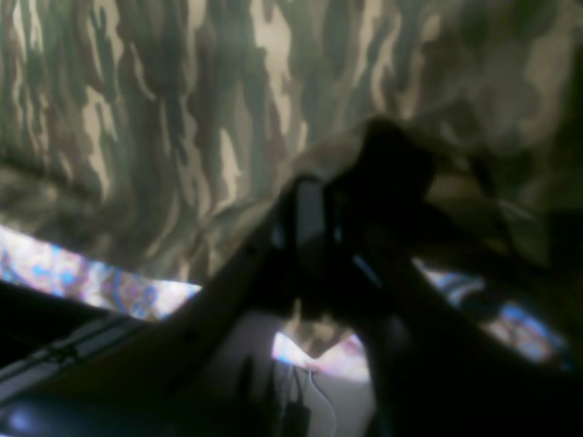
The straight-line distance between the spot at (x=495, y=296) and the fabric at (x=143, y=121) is 10.2 in.
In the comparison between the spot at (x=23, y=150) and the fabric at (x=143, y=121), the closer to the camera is the fabric at (x=143, y=121).
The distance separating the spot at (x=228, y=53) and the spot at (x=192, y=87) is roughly 1.4 in.
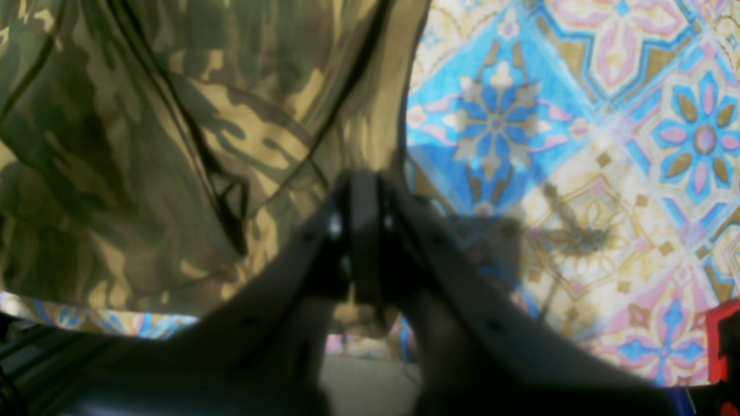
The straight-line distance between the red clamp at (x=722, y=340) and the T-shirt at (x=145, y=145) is 14.1 in.
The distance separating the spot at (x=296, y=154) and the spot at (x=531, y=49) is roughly 5.7 in.
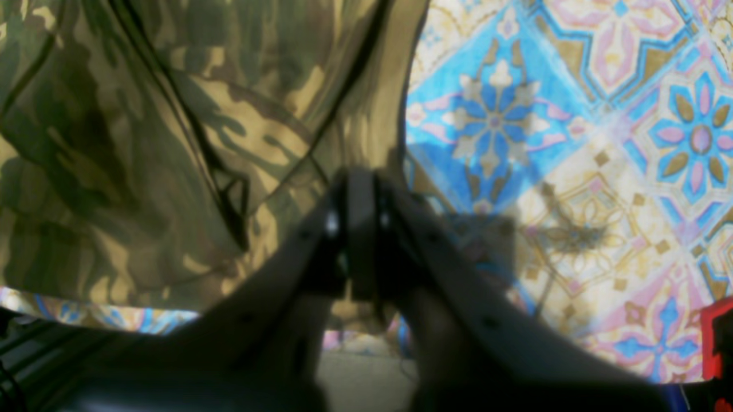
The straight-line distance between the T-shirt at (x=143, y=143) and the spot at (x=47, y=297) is 5.2 in.
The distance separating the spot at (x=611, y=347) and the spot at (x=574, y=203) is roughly 3.8 in.
